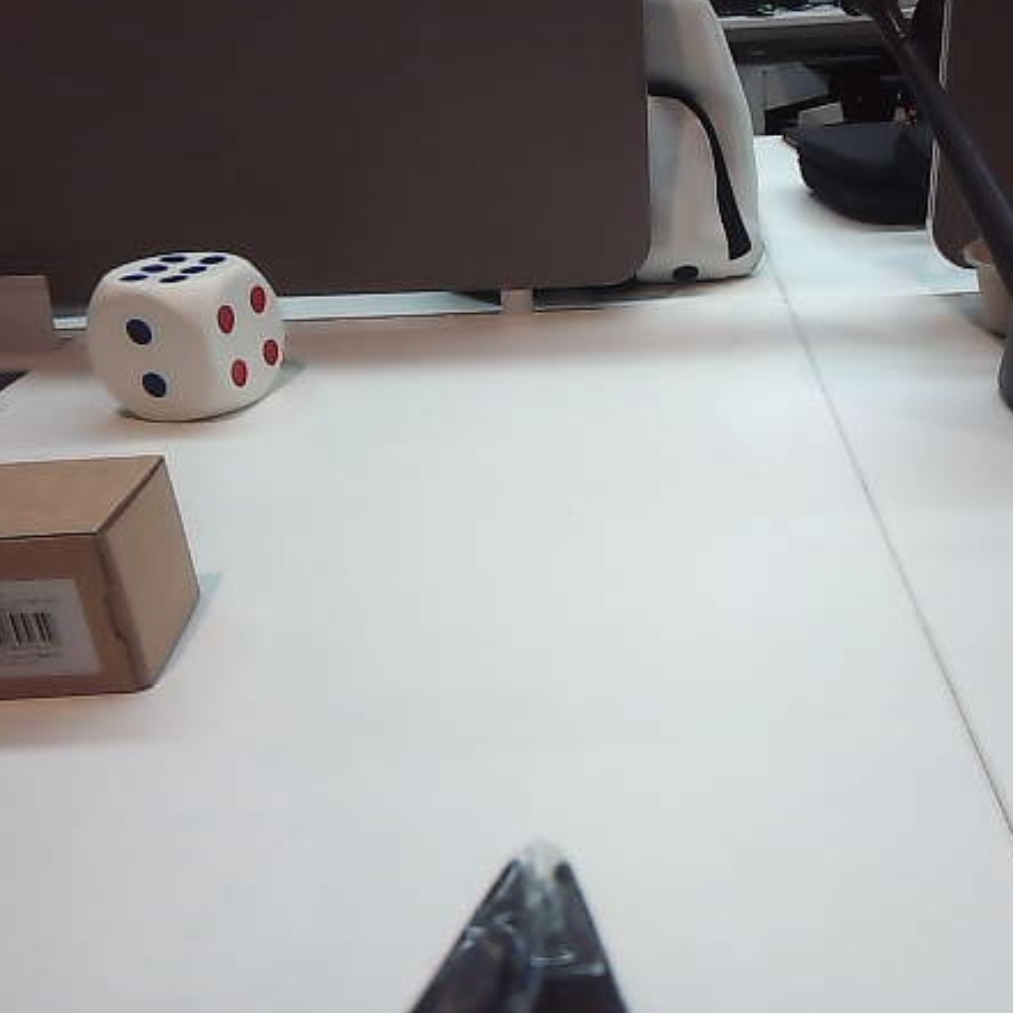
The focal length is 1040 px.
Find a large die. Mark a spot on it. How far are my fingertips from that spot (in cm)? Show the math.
Where the fingertips would meet: at (538, 865), depth ≈ 9.6 cm
Large die: at (187, 329), depth ≈ 58.7 cm
Forward = object depth − fingertip depth = 58.7 − 9.6 = 49.1 cm
Right of the fingertips ≈ -24.2 cm
Down from the fingertips ≈ -10.9 cm
Total distance = √(forward² + right² + down²) = √(49.1² + (-24.2)² + (-10.9)²) = 55.8 cm
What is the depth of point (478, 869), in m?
0.306
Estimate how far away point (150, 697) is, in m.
0.385
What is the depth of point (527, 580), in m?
0.448
